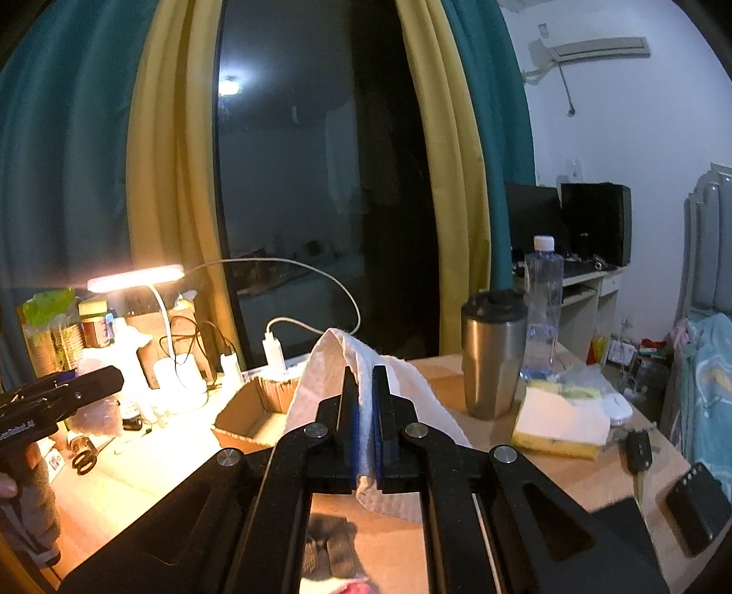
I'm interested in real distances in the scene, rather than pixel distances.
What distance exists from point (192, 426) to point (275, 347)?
0.211 meters

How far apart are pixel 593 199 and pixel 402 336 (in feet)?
4.340

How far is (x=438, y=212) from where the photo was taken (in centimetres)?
85.2

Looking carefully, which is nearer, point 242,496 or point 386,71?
point 242,496

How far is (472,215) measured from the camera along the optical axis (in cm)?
88.3

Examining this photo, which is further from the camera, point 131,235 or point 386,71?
point 386,71

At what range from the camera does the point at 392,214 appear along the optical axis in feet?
3.383

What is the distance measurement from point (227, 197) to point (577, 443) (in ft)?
2.997

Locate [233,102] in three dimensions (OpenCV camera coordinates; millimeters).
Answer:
(-419, -619, 680)

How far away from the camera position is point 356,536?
0.676ft

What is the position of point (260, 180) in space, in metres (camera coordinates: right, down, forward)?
(-0.317, -0.352, 0.767)

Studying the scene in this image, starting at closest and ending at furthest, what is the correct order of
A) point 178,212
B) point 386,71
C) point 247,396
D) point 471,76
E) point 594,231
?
point 247,396 → point 178,212 → point 471,76 → point 386,71 → point 594,231

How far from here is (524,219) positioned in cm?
122.7

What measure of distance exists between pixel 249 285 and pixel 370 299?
43.6 cm

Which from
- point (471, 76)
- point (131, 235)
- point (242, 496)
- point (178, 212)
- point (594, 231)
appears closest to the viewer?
point (242, 496)

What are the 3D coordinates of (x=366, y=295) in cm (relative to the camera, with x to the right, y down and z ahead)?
(0.0, -0.7, 102.8)

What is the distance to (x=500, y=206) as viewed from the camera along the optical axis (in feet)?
2.927

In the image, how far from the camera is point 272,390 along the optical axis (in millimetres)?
400

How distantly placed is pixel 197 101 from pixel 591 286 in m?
1.695

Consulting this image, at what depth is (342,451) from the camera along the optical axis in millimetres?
70

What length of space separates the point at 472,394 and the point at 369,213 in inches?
30.99

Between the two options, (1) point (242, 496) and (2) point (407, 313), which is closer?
(1) point (242, 496)

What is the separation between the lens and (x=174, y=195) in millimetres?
546
